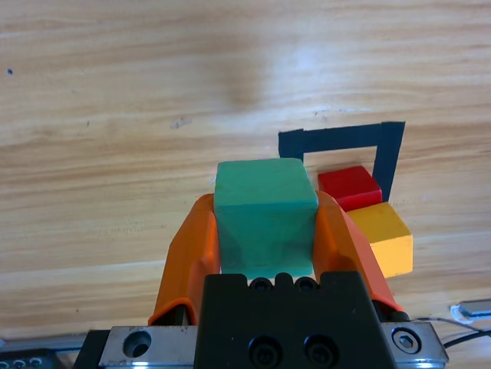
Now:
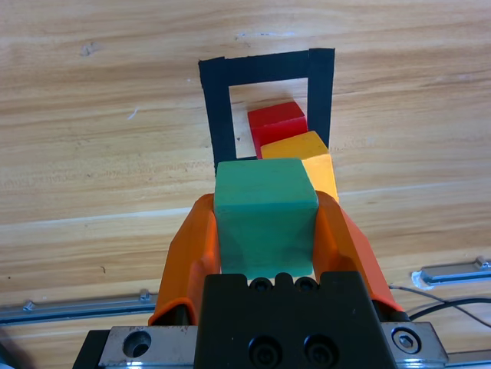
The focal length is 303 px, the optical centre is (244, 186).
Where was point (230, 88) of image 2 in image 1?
[305, 154]
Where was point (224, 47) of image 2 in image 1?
[304, 121]
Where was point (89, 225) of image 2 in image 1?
[157, 268]
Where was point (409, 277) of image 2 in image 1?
[448, 310]
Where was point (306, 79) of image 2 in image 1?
[375, 147]
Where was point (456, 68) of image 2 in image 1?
out of view
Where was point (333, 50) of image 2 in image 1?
[403, 123]
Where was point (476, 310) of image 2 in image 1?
out of view
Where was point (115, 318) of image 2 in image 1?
hidden
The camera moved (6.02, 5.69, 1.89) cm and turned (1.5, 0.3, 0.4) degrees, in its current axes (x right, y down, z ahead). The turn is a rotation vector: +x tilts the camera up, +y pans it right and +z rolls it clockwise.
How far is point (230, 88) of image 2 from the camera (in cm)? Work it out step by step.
Match in image 1: (305, 154)
Lens distortion: small
Without the rotation = (305, 154) rotated by (-1.5, -0.3, -0.4) degrees = (303, 162)
Parallax in y = 162 - 88 = 74 px
Pixels from centre = 162 - 186 = -24 px
Depth = (focal length * move down - pixels from centre * move ahead) / parallax = (303 * 5.69 - (-24) * 1.89) / 74 = (1724.07 - (-45.36)) / 74 = 1769.43 / 74 = 23.9 cm
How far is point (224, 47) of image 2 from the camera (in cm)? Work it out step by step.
Match in image 1: (304, 121)
Lens distortion: small
Without the rotation = (304, 121) rotated by (-1.5, -0.3, -0.4) degrees = (302, 129)
Parallax in y = 129 - 47 = 82 px
Pixels from centre = 129 - 186 = -57 px
Depth = (focal length * move down - pixels from centre * move ahead) / parallax = (303 * 5.69 - (-57) * 1.89) / 82 = (1724.07 - (-107.73)) / 82 = 1831.8 / 82 = 22.3 cm
